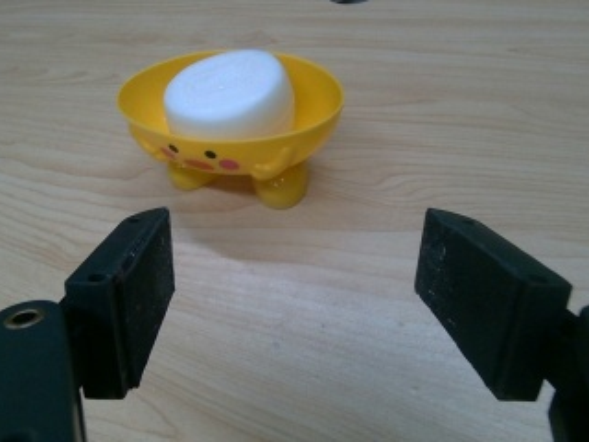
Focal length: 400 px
**Question:** Need depth of the spot at x=254, y=21 from the camera. Roughly is fine.
**Answer:** Looks like 36 centimeters.

**Question:** Say the depth of the spot at x=451, y=129. Roughly is fine.
**Answer:** About 25 centimeters from the camera.

**Question:** From where the camera is, is the spot at x=416, y=358 the more distant one compared to the spot at x=534, y=363?
**Answer:** Yes.

**Question:** Is the gap between the camera and the spot at x=540, y=376 smaller than 5 centimeters?
**Answer:** No.

